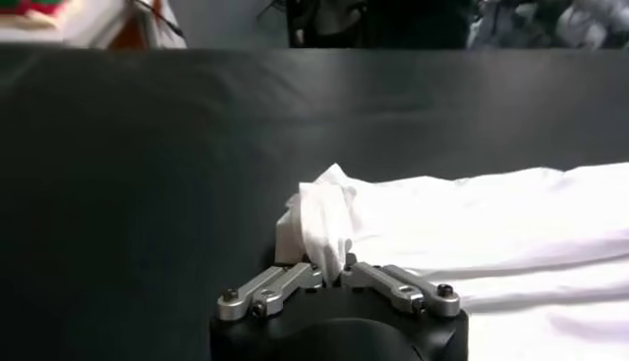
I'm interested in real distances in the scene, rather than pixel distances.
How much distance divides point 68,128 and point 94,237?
15.6 cm

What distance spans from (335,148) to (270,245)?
126mm

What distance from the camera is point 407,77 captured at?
1.418 ft

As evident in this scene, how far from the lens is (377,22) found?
1159mm

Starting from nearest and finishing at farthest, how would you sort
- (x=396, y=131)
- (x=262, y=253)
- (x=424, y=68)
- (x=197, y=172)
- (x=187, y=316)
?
(x=187, y=316), (x=262, y=253), (x=197, y=172), (x=396, y=131), (x=424, y=68)

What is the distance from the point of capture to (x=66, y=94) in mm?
365

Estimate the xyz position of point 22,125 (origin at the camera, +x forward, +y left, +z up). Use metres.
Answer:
(0.324, 0.296, 0.057)

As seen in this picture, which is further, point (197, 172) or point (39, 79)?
point (39, 79)

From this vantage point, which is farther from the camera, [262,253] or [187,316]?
[262,253]

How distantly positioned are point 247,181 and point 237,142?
0.056 m

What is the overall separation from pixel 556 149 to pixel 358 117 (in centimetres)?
21.3

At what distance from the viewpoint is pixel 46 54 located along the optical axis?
426mm

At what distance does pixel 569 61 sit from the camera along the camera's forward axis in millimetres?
491

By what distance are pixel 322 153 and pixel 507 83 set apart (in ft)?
0.976

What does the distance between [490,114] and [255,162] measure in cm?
28.2

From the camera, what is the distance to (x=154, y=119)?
341 millimetres

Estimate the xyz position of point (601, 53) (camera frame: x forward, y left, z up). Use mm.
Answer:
(518, -465, 207)

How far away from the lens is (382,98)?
390 mm

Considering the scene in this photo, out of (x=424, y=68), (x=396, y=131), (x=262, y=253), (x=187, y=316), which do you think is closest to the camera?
(x=187, y=316)

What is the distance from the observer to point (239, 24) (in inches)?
106.33

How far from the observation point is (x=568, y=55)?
50.8 centimetres

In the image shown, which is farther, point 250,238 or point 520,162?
point 520,162

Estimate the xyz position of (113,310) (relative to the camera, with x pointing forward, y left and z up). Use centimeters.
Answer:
(20.1, 12.7, -8.1)
